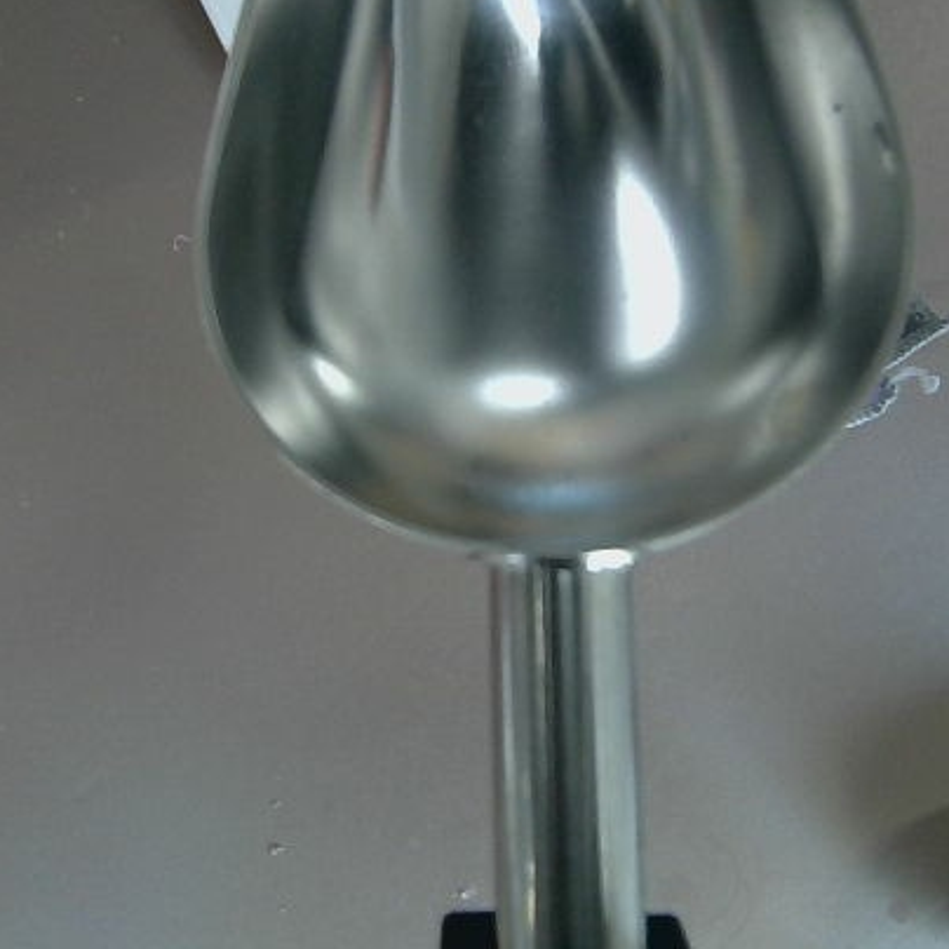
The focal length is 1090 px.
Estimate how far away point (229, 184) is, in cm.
13.3
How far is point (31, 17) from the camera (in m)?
0.29
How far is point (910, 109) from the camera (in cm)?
32.6
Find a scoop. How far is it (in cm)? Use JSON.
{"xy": [555, 196], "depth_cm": 11.4}
